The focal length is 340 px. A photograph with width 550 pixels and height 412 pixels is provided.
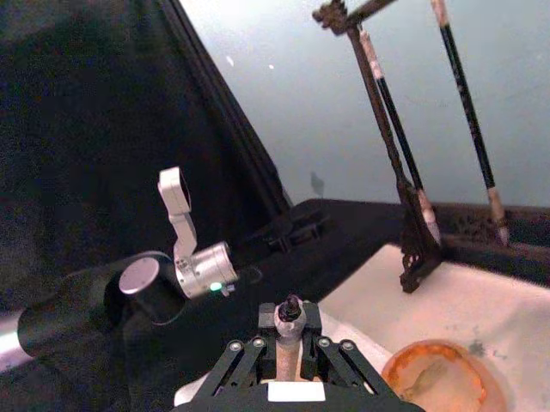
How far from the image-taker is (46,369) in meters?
0.783

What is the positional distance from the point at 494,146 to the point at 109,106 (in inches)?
35.13

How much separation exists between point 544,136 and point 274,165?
0.749 m

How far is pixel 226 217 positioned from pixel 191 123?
305 mm

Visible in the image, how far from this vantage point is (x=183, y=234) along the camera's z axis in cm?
41.1

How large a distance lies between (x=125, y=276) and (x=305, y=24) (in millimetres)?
553

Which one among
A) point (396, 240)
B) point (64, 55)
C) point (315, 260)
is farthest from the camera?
point (64, 55)

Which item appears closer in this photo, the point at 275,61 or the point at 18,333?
the point at 18,333

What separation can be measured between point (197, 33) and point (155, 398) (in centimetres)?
95.4

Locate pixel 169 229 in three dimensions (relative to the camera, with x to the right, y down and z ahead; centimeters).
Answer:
(-29.8, 6.7, 97.8)

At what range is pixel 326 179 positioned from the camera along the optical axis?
89.0cm

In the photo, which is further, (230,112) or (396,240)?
(230,112)

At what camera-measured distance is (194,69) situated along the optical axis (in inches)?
39.94

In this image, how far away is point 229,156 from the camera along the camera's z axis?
106.6 centimetres

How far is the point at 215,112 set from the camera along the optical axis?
41.02 inches

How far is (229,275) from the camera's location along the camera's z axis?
1.485 ft

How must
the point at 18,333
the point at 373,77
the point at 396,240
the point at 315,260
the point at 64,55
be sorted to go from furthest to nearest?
the point at 64,55
the point at 315,260
the point at 396,240
the point at 18,333
the point at 373,77

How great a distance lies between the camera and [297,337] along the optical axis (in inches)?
5.72

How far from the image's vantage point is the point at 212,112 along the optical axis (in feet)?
3.415

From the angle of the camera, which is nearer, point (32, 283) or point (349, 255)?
point (349, 255)

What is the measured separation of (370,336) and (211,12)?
87.5cm

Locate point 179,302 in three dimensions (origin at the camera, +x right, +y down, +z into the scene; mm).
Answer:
(-130, 133, 467)

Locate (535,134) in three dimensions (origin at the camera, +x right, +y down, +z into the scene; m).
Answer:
(0.336, -0.092, 0.429)
